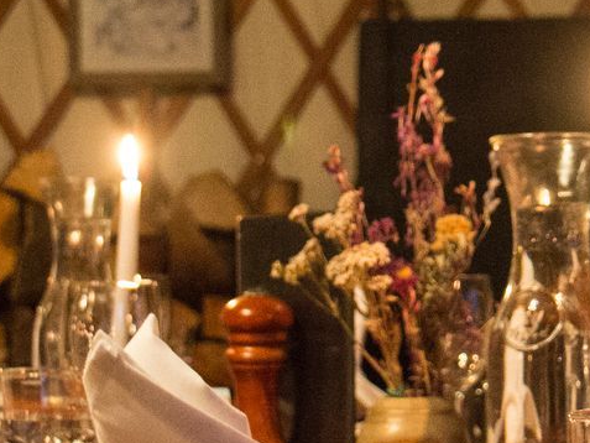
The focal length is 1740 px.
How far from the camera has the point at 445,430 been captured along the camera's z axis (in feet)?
3.76

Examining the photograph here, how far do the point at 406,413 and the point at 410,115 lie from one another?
0.66 ft

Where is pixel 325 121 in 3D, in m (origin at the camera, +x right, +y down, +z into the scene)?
(0.08, -0.25, 4.43)

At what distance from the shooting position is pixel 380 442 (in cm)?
114

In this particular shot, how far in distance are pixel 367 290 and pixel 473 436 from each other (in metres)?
0.27

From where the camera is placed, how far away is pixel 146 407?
0.65 m

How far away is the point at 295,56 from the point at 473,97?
21.0 inches

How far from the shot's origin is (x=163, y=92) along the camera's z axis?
4.51m

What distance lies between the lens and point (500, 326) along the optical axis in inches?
42.1

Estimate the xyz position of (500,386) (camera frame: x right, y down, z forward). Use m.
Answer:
(0.13, 0.10, 1.07)

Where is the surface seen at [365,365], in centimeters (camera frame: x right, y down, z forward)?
(7, 13, 160)

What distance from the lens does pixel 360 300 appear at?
3.75ft

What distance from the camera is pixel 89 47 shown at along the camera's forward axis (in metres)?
4.46

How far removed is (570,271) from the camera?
104 cm

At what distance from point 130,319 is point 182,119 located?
334 centimetres

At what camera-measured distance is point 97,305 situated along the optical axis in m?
1.26

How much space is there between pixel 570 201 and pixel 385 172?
323cm
